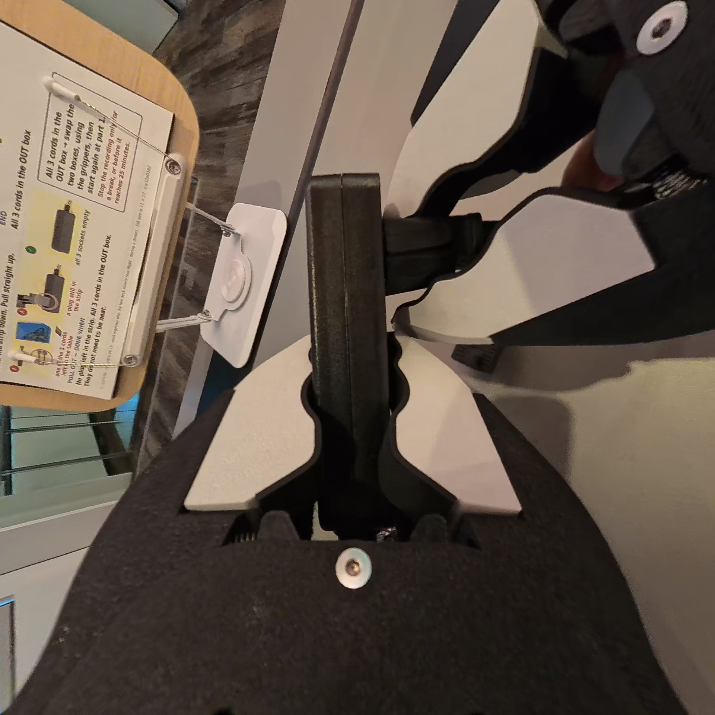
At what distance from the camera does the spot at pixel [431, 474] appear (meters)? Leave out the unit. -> 0.068
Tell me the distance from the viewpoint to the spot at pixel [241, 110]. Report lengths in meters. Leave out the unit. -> 1.960
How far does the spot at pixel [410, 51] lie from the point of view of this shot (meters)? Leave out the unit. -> 0.286
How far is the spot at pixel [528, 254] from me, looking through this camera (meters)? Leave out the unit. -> 0.076
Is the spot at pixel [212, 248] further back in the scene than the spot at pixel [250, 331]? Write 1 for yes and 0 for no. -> 1
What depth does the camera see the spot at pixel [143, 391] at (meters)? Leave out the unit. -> 2.863
